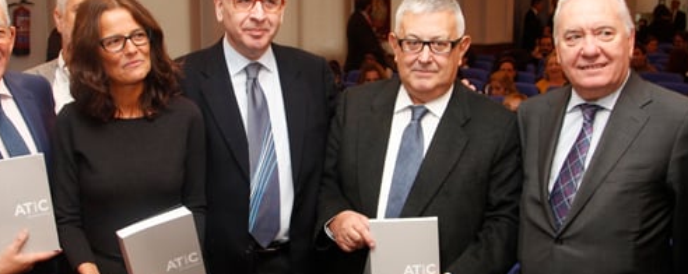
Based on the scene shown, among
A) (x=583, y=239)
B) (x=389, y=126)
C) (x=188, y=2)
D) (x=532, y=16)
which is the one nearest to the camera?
(x=583, y=239)

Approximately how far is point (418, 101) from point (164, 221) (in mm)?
786

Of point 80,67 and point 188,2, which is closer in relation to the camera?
point 80,67

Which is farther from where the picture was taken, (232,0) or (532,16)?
(532,16)

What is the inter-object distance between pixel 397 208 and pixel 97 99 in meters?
0.87

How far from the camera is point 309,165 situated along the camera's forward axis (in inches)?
105

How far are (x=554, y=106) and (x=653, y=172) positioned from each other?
1.15 ft

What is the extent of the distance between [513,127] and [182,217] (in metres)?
0.93

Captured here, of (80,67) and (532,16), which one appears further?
(532,16)

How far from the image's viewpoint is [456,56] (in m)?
2.42

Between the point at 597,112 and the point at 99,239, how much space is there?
1369mm

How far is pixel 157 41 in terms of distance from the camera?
2514 millimetres

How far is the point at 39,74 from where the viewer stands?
124 inches

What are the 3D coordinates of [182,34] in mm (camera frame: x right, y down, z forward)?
(-1895, -1203, 10305)

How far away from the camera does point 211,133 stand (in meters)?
2.62

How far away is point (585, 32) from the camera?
2.16m

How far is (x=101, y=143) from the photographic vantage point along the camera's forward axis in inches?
93.7

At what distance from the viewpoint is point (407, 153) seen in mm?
2439

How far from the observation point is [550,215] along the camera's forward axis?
7.17ft

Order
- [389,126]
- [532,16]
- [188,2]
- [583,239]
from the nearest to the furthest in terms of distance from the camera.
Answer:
[583,239], [389,126], [188,2], [532,16]

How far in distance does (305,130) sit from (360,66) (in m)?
7.30

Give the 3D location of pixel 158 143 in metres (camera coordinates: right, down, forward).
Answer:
(-0.51, 0.02, 2.42)

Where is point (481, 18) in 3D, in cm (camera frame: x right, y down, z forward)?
(249, -213, 1592)
